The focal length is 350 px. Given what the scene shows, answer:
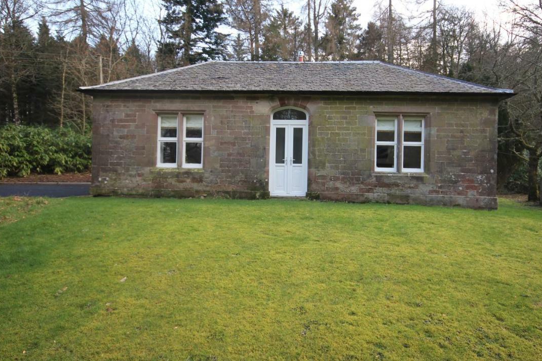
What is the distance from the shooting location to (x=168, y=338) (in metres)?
3.38

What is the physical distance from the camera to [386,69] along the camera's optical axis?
13220mm

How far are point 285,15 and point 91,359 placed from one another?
2825 cm

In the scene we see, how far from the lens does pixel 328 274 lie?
4790mm

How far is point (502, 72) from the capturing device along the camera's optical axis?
1580 centimetres

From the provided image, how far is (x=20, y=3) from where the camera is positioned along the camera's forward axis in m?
21.4

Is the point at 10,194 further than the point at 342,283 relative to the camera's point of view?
Yes

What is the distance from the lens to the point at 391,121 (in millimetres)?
11418

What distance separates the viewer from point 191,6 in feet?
91.8

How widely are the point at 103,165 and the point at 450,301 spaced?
11358 millimetres

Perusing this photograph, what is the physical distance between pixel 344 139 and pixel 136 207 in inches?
261

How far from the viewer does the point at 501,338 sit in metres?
3.27

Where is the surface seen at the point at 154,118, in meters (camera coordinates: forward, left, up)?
(11.99, 3.93, 2.11)

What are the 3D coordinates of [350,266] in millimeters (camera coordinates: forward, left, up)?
(5072, -1164, -1256)

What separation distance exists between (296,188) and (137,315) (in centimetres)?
853

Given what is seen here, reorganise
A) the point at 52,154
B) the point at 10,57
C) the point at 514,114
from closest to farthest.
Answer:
the point at 514,114 → the point at 52,154 → the point at 10,57

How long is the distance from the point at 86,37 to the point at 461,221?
27698 mm

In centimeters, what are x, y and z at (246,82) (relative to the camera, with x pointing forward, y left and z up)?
(1210, 82, 343)

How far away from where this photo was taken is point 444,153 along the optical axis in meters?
10.9

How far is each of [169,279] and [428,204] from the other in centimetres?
896

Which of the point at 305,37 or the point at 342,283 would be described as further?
the point at 305,37

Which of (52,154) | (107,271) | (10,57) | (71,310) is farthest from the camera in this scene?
(10,57)

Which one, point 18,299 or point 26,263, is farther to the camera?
point 26,263
